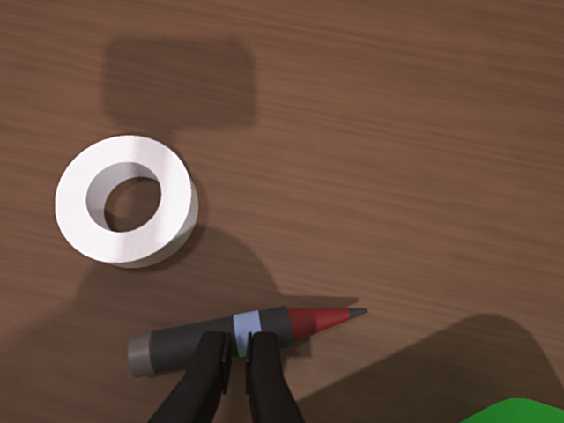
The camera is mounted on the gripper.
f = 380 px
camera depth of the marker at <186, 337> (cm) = 15.1
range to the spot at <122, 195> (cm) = 18.3
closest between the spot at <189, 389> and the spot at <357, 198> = spot at <189, 389>
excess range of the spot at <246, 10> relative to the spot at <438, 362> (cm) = 4.5
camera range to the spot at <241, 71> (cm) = 20.3
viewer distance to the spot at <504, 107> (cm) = 20.4
